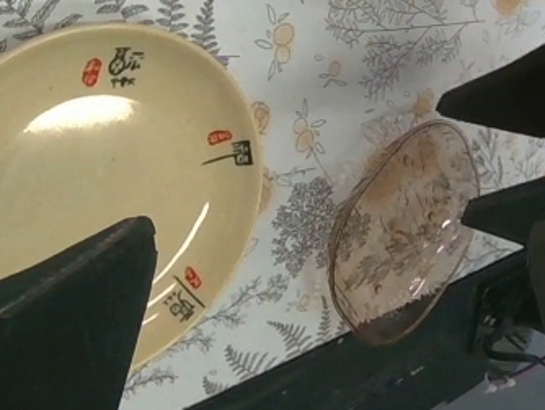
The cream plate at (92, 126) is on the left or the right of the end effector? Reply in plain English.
Going by the photo, left.

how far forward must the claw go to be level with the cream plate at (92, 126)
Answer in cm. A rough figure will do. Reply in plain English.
Roughly 9cm.

